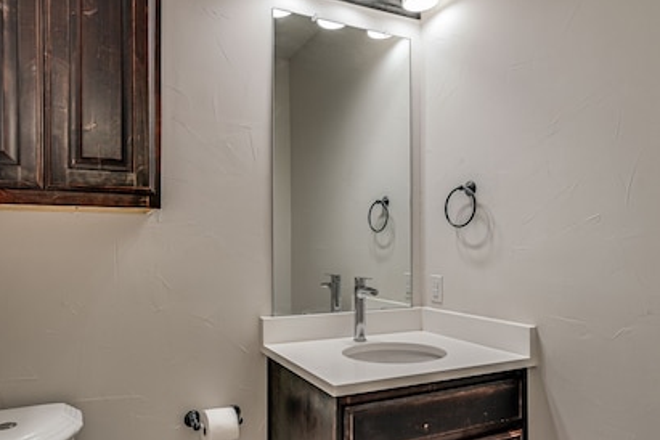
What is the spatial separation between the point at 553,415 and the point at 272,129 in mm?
1388

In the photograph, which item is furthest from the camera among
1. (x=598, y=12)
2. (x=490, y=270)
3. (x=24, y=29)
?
(x=490, y=270)

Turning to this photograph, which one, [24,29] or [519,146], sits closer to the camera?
[24,29]

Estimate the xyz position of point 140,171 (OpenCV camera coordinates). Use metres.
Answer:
(-0.52, -0.13, 1.26)

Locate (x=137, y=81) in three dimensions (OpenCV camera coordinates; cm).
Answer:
(-52, -37, 126)

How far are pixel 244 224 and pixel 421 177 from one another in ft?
2.78

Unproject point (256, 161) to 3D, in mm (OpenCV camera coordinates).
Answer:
(-285, -218, 1781)

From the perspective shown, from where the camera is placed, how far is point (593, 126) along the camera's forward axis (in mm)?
1492

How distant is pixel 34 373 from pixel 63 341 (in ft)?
0.41

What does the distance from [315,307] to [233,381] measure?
0.43 metres

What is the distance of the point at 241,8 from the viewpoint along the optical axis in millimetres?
1780

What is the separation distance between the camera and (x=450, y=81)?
2.01m

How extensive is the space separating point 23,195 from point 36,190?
3 cm

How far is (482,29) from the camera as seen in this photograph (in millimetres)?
1869

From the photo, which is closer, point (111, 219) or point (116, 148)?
point (116, 148)

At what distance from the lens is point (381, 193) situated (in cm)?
208

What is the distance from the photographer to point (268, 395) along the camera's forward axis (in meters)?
1.75

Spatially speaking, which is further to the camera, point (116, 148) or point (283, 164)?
point (283, 164)

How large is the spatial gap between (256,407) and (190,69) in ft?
4.12

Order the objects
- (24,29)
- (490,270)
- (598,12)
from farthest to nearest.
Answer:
(490,270) > (598,12) > (24,29)

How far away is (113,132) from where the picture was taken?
122 cm

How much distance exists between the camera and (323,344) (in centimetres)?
179

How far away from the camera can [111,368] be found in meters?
1.49
